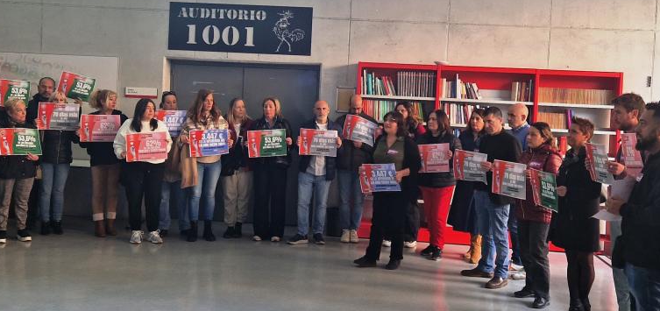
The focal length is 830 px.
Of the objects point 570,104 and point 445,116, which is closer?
point 445,116

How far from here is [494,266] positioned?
746 centimetres

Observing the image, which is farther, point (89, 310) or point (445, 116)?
point (445, 116)

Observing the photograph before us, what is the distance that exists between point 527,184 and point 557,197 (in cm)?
36

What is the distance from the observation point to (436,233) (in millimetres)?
8252

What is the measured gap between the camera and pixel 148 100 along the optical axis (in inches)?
312

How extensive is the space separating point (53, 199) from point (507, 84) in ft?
17.1

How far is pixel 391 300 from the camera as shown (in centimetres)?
627

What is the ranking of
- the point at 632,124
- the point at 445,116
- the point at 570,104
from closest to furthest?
the point at 632,124
the point at 445,116
the point at 570,104

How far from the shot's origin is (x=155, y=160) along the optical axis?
8.03 meters

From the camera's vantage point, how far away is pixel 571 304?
5907 millimetres

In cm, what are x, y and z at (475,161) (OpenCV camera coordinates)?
(123, 5, 717)

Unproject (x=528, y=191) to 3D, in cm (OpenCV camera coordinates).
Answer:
(145, 27, 620)

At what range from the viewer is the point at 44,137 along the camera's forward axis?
26.5 ft

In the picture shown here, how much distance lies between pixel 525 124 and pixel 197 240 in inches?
138

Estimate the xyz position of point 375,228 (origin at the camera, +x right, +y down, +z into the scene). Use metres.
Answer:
(0.41, 0.66, 7.52)

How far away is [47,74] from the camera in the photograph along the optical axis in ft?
31.8

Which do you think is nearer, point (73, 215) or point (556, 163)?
point (556, 163)

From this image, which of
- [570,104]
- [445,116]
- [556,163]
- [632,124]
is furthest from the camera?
[570,104]

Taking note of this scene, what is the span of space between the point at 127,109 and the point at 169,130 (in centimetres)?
164

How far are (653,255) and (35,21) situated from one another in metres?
7.81

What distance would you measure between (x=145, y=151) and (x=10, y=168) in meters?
1.26

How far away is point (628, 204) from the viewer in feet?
14.3
